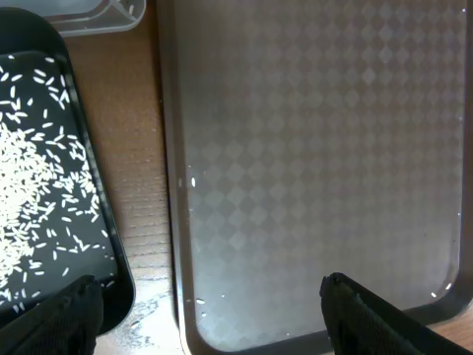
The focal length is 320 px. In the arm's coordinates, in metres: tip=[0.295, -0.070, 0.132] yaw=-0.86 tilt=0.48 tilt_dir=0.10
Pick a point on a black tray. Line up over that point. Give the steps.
Black tray: pixel (328, 92)
Where the gripper would land: (151, 210)
Gap right in the image: about 0.142 m
Gap up in the image: about 0.093 m
Image right, in the arm's axes = (cos(yaw), sin(yaw)) = (cos(-0.86), sin(-0.86)) = (0.652, -0.758)
Image up, in the arm's axes = (-sin(yaw), cos(yaw)) = (0.758, 0.652)
Move = gap right * image right + gap up * image up = 0.142 * (0.652, -0.758) + 0.093 * (0.758, 0.652) = (0.163, -0.047) m
New position = tip + move = (0.295, -0.070) + (0.163, -0.047) = (0.458, -0.117) m
Distance to move = sqrt(0.163^2 + (-0.047)^2) = 0.170 m
Lined up to begin with (within 0.02 m)? 0.170 >= 0.02, so no
